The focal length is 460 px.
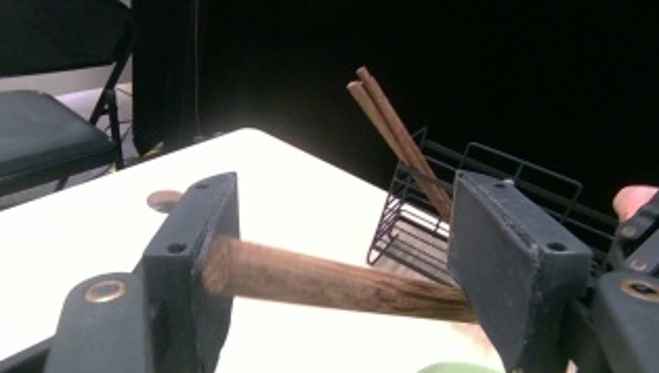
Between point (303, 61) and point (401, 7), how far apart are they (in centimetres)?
34.7

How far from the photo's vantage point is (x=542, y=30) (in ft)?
3.431

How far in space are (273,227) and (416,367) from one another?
214 millimetres

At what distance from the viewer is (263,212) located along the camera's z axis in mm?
542

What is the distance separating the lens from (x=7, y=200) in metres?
1.355

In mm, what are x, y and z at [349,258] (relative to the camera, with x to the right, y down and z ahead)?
(21, 80, 507)

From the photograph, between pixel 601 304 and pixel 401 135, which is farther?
pixel 401 135

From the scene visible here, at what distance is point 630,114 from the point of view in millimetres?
1026

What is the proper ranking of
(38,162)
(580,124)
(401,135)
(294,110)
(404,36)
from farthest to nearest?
(294,110)
(404,36)
(580,124)
(38,162)
(401,135)

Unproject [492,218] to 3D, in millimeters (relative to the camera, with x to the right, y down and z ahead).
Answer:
(27, 5, 79)

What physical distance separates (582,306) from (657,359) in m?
0.017

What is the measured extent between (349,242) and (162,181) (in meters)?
0.237

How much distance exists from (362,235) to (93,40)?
74.2 cm

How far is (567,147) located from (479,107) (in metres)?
0.223

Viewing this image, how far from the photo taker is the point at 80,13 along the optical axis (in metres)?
0.840

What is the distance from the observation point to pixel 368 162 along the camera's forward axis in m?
1.385

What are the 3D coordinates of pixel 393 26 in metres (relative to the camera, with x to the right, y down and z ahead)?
(0.168, -0.427, 1.209)

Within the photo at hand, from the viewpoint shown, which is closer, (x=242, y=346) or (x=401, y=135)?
(x=242, y=346)

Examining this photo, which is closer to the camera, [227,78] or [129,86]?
[227,78]

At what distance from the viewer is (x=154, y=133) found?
1.658 m

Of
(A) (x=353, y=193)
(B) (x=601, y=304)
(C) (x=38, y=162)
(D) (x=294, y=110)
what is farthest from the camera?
(D) (x=294, y=110)

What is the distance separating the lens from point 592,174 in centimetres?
110.1

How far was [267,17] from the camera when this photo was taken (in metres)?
1.397
